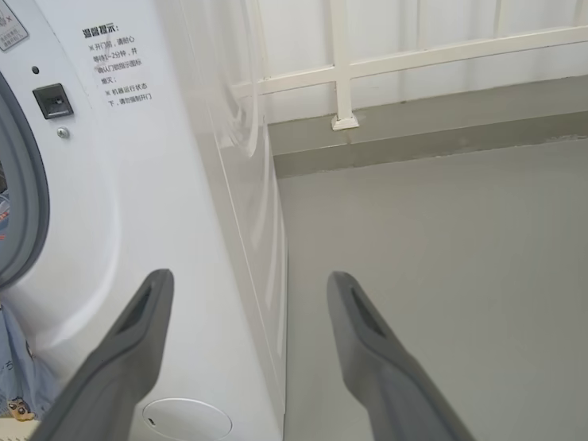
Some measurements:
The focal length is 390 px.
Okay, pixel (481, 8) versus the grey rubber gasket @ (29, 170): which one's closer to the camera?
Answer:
grey rubber gasket @ (29, 170)
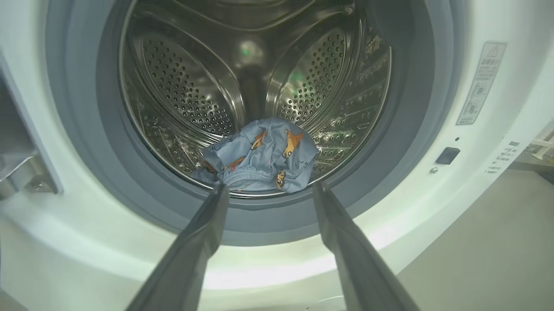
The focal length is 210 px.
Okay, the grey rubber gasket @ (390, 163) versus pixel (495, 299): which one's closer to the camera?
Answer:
grey rubber gasket @ (390, 163)
